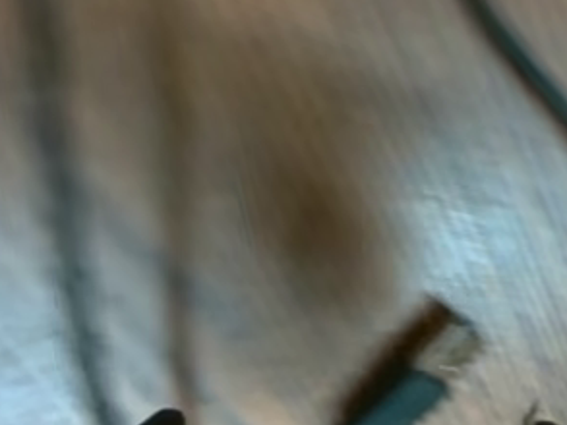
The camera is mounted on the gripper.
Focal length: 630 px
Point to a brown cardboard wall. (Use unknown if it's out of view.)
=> unknown
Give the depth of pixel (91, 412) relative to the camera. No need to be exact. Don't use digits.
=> Fourteen centimetres.
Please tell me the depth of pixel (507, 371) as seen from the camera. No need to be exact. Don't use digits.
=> Fourteen centimetres.
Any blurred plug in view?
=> Yes.
